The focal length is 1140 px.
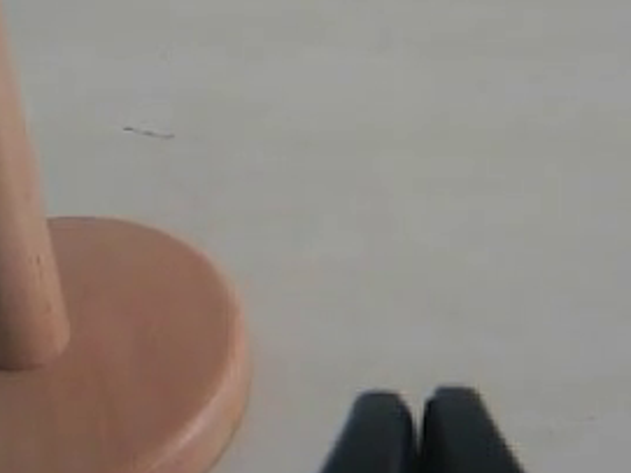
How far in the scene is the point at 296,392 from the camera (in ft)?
1.189

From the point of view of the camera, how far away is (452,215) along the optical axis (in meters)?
0.427

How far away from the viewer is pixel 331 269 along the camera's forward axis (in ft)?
1.337

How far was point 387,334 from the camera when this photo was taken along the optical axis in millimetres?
380

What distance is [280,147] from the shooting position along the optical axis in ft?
1.538

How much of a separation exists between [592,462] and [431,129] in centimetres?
18.2

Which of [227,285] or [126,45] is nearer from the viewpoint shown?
[227,285]

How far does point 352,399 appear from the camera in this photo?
359 millimetres

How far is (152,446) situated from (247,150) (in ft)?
0.560

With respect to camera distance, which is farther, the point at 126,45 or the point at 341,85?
the point at 126,45

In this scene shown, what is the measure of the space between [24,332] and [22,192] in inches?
1.83

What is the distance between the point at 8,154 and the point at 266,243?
12.9 centimetres

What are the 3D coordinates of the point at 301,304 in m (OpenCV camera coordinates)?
(-0.005, 0.023, 0.394)

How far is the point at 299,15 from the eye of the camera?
1.829ft

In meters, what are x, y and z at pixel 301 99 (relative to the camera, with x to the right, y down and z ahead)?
(-0.006, -0.060, 0.497)

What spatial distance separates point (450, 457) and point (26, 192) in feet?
0.792

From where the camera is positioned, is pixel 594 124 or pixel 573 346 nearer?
pixel 573 346

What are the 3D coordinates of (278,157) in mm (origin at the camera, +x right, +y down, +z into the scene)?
(-15, -32, 463)

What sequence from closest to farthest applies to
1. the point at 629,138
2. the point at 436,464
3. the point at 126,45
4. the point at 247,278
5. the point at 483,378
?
1. the point at 436,464
2. the point at 483,378
3. the point at 247,278
4. the point at 629,138
5. the point at 126,45

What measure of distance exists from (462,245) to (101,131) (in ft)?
0.544

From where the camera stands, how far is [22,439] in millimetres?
331

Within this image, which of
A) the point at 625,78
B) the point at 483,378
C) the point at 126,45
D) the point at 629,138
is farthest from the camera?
the point at 126,45

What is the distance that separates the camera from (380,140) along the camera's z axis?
46.8cm
